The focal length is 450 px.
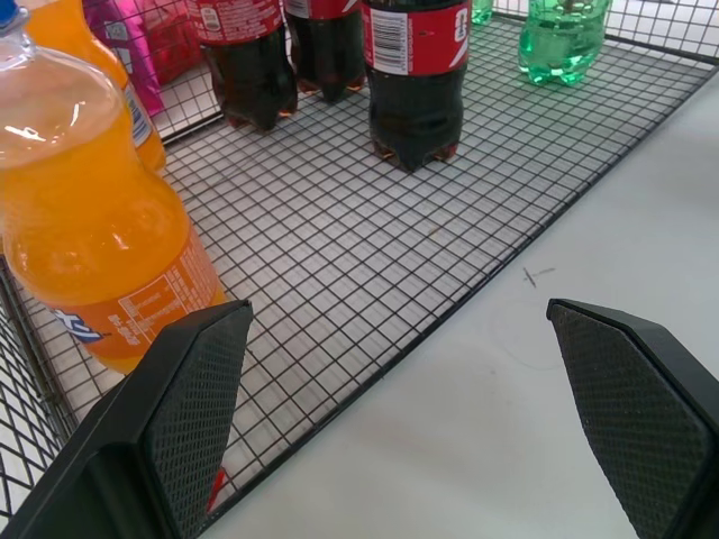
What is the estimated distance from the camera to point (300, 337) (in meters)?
0.22

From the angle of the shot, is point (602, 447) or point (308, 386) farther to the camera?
point (308, 386)

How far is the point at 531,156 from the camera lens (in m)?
0.30

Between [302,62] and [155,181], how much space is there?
226 millimetres

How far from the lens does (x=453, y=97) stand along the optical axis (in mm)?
266

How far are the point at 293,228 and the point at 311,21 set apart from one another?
0.16 m

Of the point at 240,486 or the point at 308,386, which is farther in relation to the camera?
the point at 308,386

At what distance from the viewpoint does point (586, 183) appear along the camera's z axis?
0.27 metres

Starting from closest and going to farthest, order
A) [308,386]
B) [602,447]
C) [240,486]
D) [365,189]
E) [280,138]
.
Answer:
[602,447] < [240,486] < [308,386] < [365,189] < [280,138]

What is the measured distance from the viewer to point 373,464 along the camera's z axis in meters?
0.17

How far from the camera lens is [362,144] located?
1.067 ft

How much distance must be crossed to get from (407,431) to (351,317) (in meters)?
0.06

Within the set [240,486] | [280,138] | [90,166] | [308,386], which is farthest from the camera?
[280,138]

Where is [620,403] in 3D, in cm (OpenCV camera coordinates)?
(4.6, 2.3, 7.6)

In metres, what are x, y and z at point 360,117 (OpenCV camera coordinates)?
(0.001, -0.123, 0.350)

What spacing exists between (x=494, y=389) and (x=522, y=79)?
0.29 metres

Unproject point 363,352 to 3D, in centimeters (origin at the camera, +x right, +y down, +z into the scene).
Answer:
(0.2, 3.8, 20.8)

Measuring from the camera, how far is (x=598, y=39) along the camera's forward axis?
1.086ft

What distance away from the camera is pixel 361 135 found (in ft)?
1.09

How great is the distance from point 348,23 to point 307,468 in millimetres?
299

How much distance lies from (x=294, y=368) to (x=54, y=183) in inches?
4.74

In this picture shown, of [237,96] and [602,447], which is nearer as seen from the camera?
[602,447]

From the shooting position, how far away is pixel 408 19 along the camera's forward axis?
0.740ft
